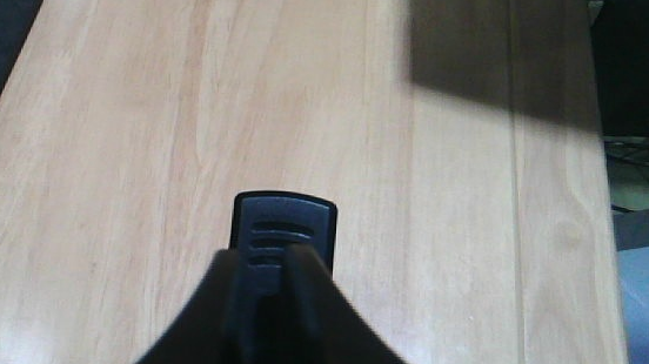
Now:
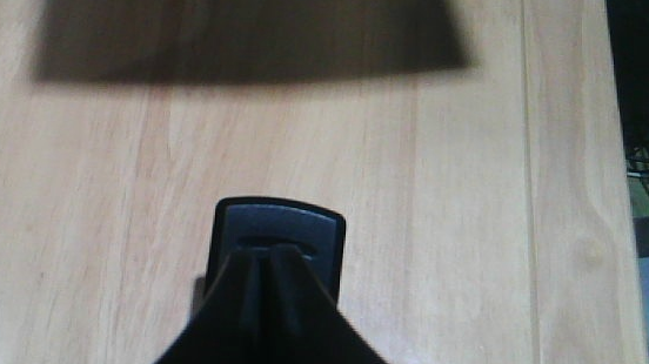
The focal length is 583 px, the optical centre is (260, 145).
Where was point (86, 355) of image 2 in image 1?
[133, 331]
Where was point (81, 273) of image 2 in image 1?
[127, 262]
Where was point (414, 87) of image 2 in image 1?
[411, 93]
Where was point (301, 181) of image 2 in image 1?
[312, 179]
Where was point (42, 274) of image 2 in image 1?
[95, 263]
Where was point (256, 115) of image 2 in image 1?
[271, 123]
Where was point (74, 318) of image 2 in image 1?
[123, 300]
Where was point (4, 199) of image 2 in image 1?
[60, 201]
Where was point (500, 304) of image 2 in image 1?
[488, 281]
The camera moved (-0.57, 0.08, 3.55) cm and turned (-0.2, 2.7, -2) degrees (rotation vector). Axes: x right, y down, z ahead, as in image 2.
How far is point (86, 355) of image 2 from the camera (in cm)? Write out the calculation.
In image 1: (133, 331)
Lens distortion: small
Without the rotation = (133, 331) rotated by (0.2, -2.7, 2) degrees = (98, 326)
Parallax in y = 326 - 355 = -29 px
Pixels from centre = 326 - 145 = 181 px
Depth = (focal length × move down - pixels from centre × move ahead) / parallax = (583 × 0.08 - 181 × 3.55) / (-29) = (46.64 - 642.55) / (-29) = -595.91 / (-29) = 20.5 cm
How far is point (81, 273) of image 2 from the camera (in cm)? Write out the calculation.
In image 1: (127, 262)
Lens distortion: small
Without the rotation = (127, 262) rotated by (0.2, -2.7, 2) degrees = (94, 256)
Parallax in y = 256 - 273 = -17 px
Pixels from centre = 256 - 145 = 111 px
Depth = (focal length × move down - pixels from centre × move ahead) / parallax = (583 × 0.08 - 111 × 3.55) / (-17) = (46.64 - 394.05) / (-17) = -347.41 / (-17) = 20.4 cm
